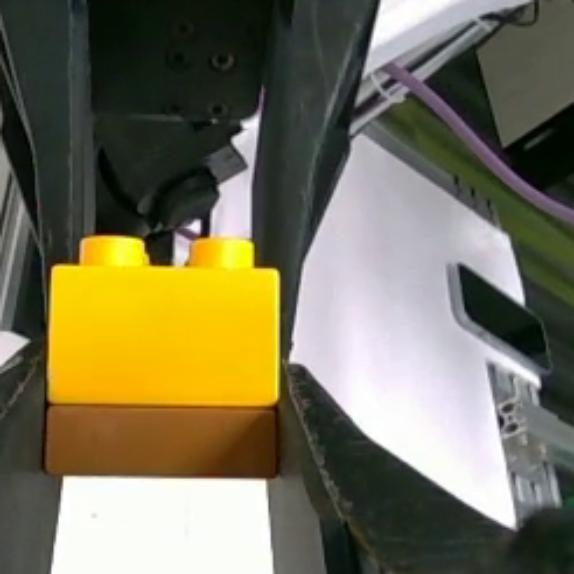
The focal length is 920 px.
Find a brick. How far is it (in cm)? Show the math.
Pixel: (159, 334)
Edge pixels: (49, 320), (278, 323)
Size in the image = √((278 - 49)² + (323 - 320)²) = 229 px
Actual size ≈ 3.3 cm
Depth = focal length · actual size / size in the image = 920 · 3.3 / 229 = 13.3 cm
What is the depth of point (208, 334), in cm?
13.2
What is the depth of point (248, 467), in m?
0.13
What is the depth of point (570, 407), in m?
2.91
